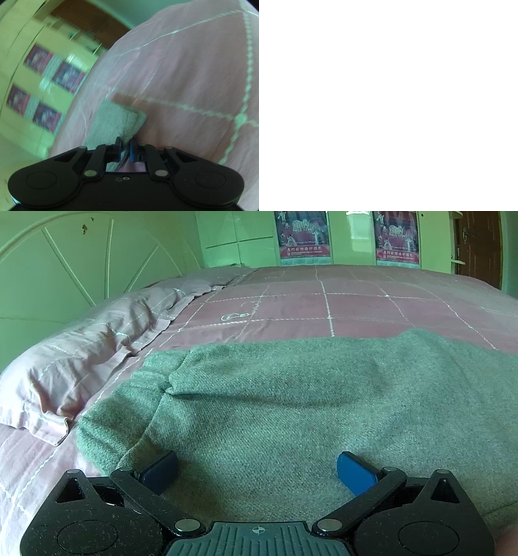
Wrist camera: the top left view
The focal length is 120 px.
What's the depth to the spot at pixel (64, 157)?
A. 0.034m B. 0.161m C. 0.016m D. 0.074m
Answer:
D.
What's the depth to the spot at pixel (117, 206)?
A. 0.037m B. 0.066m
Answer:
A.
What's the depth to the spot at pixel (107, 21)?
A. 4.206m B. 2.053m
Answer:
B.
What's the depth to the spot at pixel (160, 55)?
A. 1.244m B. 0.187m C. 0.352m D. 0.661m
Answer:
B.
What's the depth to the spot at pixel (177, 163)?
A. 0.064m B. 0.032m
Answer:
A.
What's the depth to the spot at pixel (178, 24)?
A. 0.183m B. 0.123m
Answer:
A.
